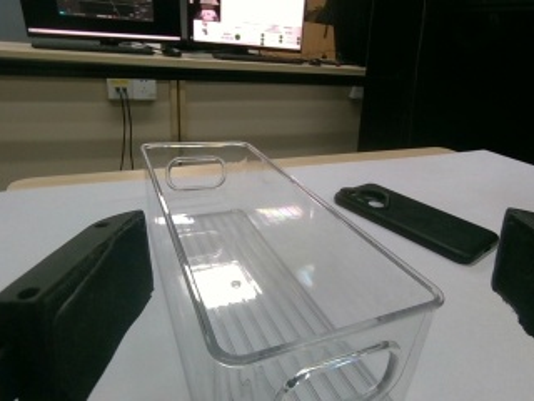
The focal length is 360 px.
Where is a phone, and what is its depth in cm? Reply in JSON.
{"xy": [453, 238], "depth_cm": 34.5}
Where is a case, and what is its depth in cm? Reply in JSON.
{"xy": [301, 306], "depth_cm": 25.1}
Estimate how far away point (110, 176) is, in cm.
49.7
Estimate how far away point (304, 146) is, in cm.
196.1
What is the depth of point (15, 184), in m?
0.46
